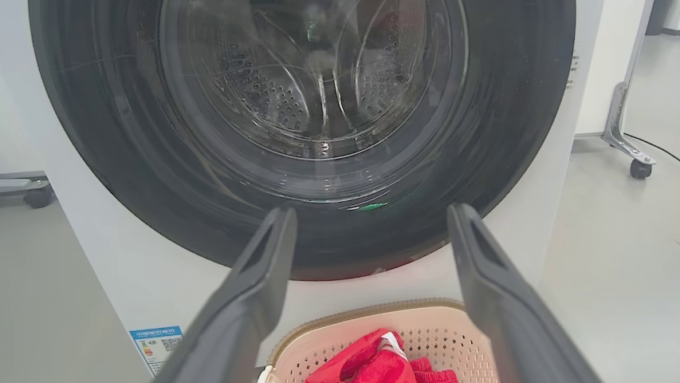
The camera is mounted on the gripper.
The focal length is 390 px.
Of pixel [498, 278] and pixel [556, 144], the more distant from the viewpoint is pixel [556, 144].
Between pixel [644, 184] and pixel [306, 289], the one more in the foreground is pixel [306, 289].
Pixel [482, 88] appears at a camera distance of 14.4 inches.
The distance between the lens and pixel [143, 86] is 14.2 inches.
